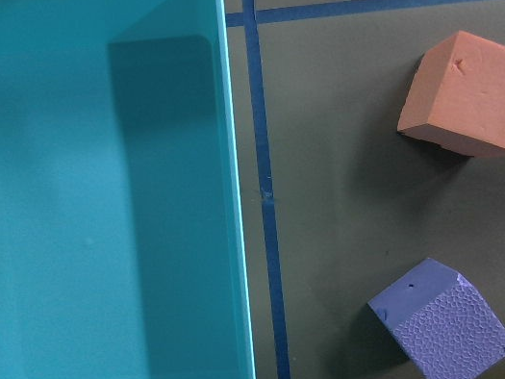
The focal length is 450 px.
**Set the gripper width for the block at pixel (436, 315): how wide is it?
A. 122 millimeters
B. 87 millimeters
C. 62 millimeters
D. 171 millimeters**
C

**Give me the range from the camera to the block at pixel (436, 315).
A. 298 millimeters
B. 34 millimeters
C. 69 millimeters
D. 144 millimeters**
A

